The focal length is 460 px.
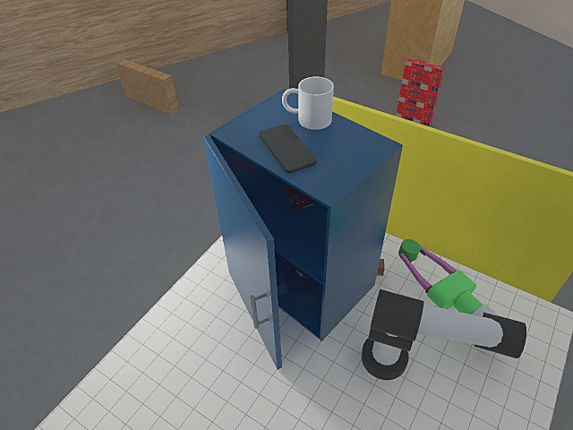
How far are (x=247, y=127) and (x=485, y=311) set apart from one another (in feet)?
2.359

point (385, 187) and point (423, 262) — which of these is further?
point (423, 262)

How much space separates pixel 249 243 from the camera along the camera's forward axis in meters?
0.938

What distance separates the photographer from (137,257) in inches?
95.98

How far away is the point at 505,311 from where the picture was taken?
49.66 inches

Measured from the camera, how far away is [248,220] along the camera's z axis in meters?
0.874

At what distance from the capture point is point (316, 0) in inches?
103.42

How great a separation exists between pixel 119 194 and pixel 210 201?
0.565 metres

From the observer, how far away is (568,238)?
1532 millimetres

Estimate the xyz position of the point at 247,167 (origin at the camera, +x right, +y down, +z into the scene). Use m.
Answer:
(-0.099, -0.120, 1.169)

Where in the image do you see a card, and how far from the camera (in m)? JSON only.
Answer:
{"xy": [297, 198], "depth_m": 1.219}

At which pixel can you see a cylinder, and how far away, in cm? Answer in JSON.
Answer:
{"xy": [410, 249], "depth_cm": 126.2}

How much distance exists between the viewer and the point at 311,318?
1.252 meters

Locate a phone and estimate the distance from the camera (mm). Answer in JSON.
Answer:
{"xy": [287, 148], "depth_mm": 956}

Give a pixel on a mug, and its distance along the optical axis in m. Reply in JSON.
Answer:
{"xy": [312, 104], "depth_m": 0.967}

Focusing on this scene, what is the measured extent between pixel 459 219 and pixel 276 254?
2.512 ft

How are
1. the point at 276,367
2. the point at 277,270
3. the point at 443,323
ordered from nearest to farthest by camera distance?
the point at 443,323 → the point at 276,367 → the point at 277,270

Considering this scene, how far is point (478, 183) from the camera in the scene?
1.588m

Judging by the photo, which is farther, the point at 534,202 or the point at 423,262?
the point at 534,202

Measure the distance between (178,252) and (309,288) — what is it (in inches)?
51.47

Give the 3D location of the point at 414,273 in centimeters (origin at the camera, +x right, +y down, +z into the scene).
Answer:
(34.1, 15.6, 121.8)
